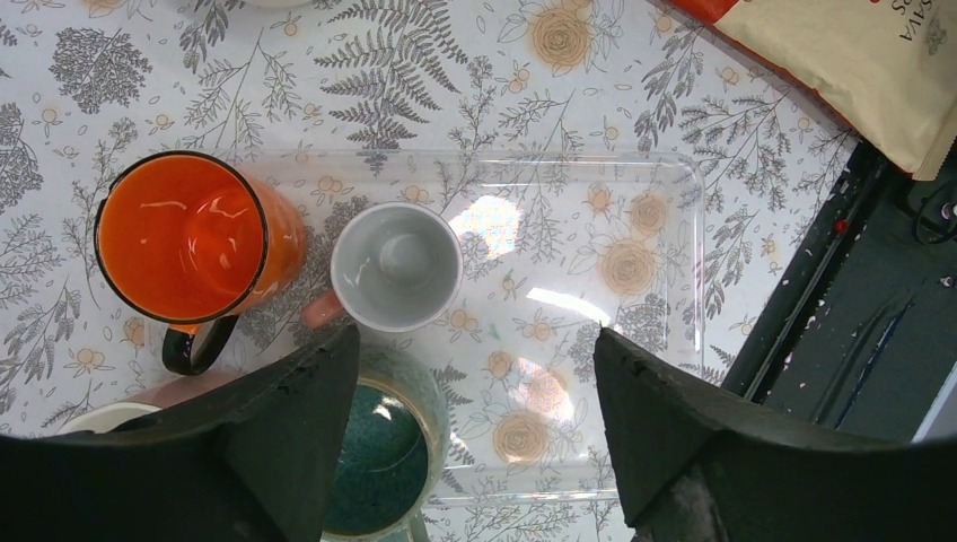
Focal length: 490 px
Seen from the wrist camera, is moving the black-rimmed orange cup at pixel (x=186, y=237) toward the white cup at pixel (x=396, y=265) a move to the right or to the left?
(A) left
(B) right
(B) right
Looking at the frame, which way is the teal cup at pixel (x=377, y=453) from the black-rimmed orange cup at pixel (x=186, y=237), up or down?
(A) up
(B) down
(B) down
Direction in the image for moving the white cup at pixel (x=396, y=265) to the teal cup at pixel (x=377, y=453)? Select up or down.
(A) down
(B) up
(A) down
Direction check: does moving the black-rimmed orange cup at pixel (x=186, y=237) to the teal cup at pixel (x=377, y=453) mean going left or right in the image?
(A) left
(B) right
(B) right
